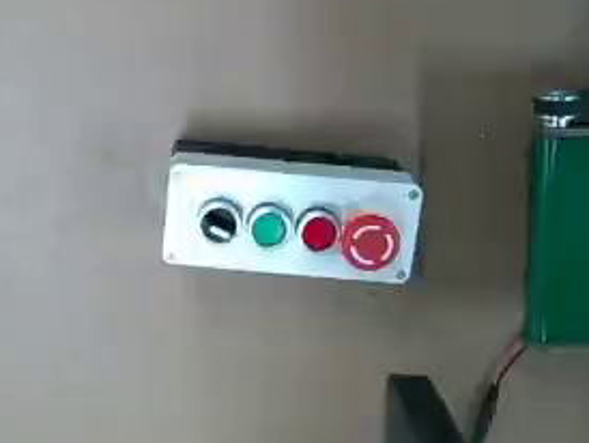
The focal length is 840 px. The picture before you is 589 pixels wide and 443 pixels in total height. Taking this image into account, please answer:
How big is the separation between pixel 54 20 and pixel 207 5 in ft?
0.360

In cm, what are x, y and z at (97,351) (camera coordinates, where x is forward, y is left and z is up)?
(65.8, 15.5, -10.1)

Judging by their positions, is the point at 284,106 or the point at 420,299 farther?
the point at 420,299

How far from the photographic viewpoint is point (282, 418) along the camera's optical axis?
69.6 centimetres

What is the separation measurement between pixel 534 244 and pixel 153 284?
0.910ft

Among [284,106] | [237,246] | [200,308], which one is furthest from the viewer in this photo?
[200,308]

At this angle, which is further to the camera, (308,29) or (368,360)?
(368,360)

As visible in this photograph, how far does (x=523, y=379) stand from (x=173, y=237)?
12.55 inches

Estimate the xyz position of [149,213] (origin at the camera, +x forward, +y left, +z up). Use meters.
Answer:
(0.625, 0.110, 0.006)

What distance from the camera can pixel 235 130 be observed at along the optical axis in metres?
0.612

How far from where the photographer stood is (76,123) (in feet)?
1.953

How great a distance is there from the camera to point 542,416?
721 mm

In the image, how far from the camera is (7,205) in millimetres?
610

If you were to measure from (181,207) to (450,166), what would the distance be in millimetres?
211

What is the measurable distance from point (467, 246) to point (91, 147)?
0.295 metres

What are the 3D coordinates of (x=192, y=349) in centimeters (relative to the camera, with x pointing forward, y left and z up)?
(66.6, 8.1, -9.9)

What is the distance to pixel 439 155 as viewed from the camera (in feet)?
2.092

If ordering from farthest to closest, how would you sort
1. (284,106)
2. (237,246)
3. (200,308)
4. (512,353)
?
(512,353) → (200,308) → (284,106) → (237,246)

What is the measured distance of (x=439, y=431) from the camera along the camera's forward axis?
126mm

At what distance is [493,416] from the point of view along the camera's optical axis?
2.345 feet

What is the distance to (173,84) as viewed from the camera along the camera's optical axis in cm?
59.5

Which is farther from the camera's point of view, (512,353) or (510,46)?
(512,353)

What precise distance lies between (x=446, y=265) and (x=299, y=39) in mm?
210
